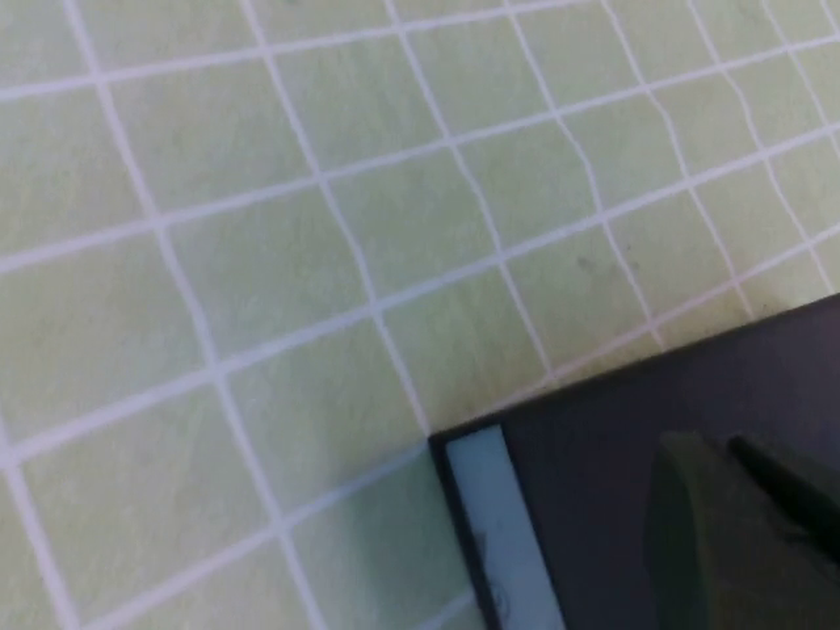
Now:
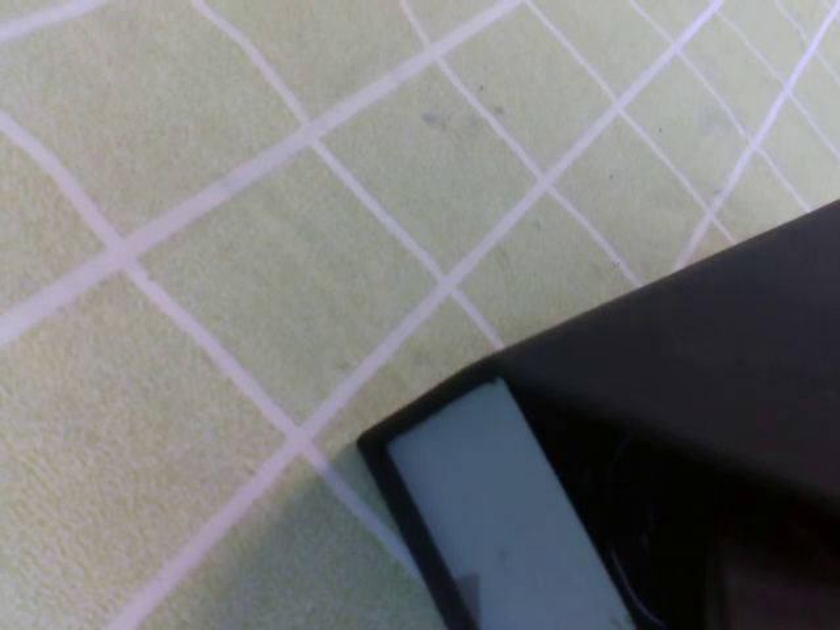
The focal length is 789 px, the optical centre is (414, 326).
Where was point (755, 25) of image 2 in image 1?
out of view
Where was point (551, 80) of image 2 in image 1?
[686, 251]
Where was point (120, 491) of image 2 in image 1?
[341, 428]
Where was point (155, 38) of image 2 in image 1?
[430, 183]
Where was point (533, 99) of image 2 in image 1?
[666, 262]
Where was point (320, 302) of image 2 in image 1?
[473, 361]
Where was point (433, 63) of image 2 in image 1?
[599, 224]
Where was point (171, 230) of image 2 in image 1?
[405, 298]
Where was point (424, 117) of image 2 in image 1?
[579, 260]
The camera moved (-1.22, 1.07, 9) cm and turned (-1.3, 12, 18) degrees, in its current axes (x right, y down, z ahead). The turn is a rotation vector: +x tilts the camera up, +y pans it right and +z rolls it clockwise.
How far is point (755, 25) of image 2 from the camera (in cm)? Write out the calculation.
Match in image 1: out of view, so can't triangulate
Depth by eye: about 28.6 cm
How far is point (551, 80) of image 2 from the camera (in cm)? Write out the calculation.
Match in image 1: (686, 251)
Lens distortion: small
Without the rotation = (686, 251) rotated by (1.3, -12, -18) degrees = (477, 185)
Shift in y = 185 - 80 = 105 px
Pixels from centre = 185 - 326 = -141 px
Depth = (focal length * move down - pixels from centre * move ahead) / shift = (789 * 1.07 - (-141) * 9) / 105 = (844.23 - (-1269)) / 105 = 2113.23 / 105 = 20.1 cm
